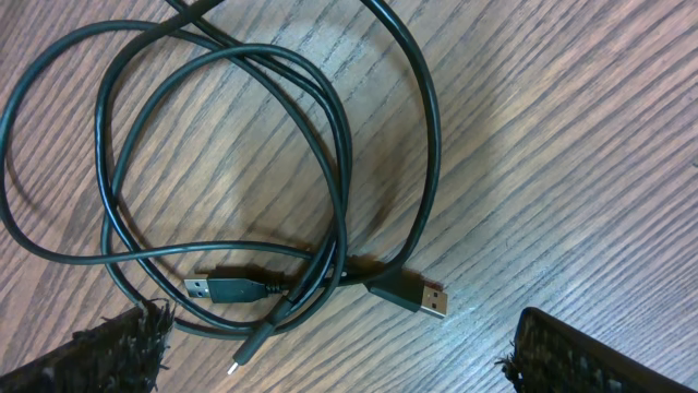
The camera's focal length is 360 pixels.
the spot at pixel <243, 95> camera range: 6 inches
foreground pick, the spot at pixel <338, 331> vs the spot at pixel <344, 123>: the spot at pixel <344, 123>
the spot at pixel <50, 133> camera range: 7 inches
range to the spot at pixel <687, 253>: 6 inches
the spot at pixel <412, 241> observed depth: 6 inches
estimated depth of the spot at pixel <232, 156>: 7 inches
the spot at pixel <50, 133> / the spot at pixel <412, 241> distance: 7 inches
